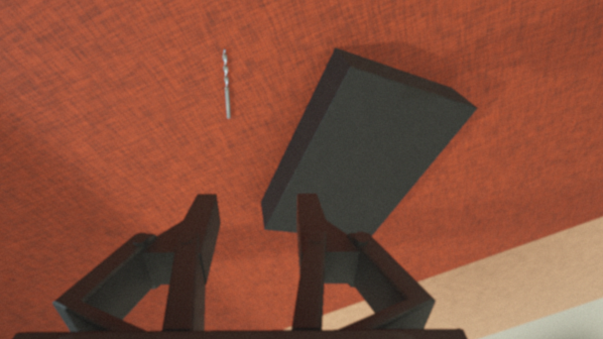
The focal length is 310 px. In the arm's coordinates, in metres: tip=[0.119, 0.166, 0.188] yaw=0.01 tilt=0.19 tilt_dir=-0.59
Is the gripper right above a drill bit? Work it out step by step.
Drill bit: pixel (226, 86)
Spot straight below the gripper: (242, 78)
Offset right in the picture ≈ -0.011 m
Offset up in the picture ≈ -0.005 m
Picture right, in the arm's axes = (cos(yaw), sin(yaw)) = (cos(0.01), sin(0.01)) = (1.000, 0.010)
Picture up, in the arm's axes = (-sin(yaw), cos(yaw)) = (-0.010, 1.000)
Move = offset right * picture right + offset up * picture up = -0.011 * (1.000, 0.010) + (-0.005) * (-0.010, 1.000) = (-0.011, -0.005) m
New position = tip + move = (0.119, 0.166) + (-0.011, -0.005) = (0.108, 0.161) m
Distance to move = sqrt((-0.011)^2 + (-0.005)^2) = 0.012 m
Lined up (within 0.02 m)? 0.012 < 0.02, so yes
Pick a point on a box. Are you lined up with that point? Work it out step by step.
Box: pixel (362, 144)
Spot straight below the gripper: (242, 78)
Offset right in the picture ≈ 0.088 m
Offset up in the picture ≈ -0.046 m
Picture right, in the arm's axes = (cos(yaw), sin(yaw)) = (cos(0.01), sin(0.01)) = (1.000, 0.010)
Picture up, in the arm's axes = (-sin(yaw), cos(yaw)) = (-0.010, 1.000)
Move = offset right * picture right + offset up * picture up = 0.088 * (1.000, 0.010) + (-0.046) * (-0.010, 1.000) = (0.088, -0.045) m
New position = tip + move = (0.119, 0.166) + (0.088, -0.045) = (0.207, 0.121) m
Distance to move = sqrt(0.088^2 + (-0.045)^2) = 0.099 m
Lined up (within 0.02 m)? 0.099 >= 0.02, so no
